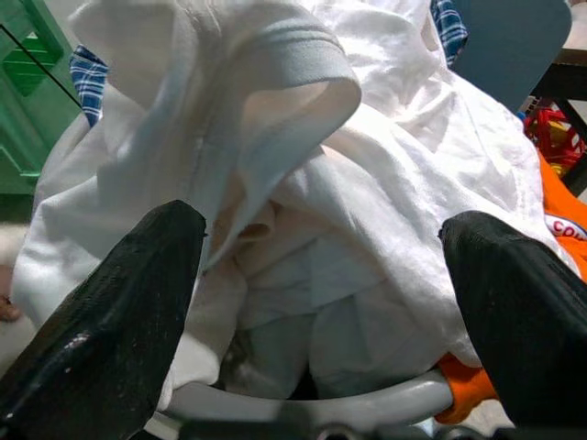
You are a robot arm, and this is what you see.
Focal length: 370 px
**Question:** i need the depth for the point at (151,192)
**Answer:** 0.141 m

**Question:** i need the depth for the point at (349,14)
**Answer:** 0.169 m

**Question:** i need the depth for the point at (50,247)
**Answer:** 0.162 m

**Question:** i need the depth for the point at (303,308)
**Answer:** 0.185 m

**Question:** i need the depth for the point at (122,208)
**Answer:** 0.148 m

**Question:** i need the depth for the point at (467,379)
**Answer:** 0.161 m

